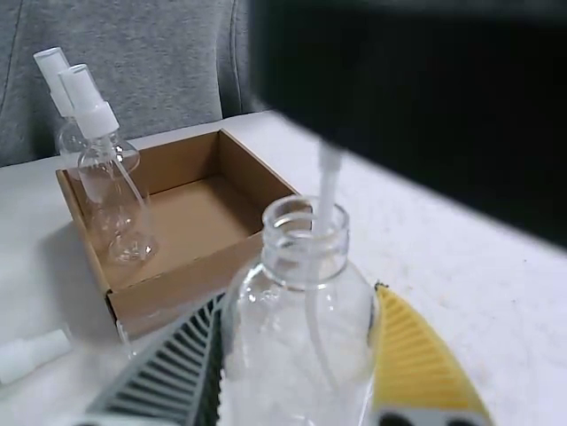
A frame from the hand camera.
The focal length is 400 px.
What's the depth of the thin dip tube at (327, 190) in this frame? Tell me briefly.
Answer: The thin dip tube at (327, 190) sits 39.4 cm from the camera.
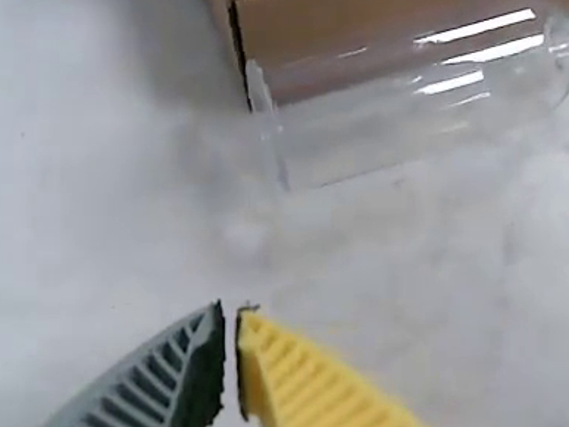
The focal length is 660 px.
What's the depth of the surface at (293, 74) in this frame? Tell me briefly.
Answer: The surface at (293, 74) sits 21.5 cm from the camera.
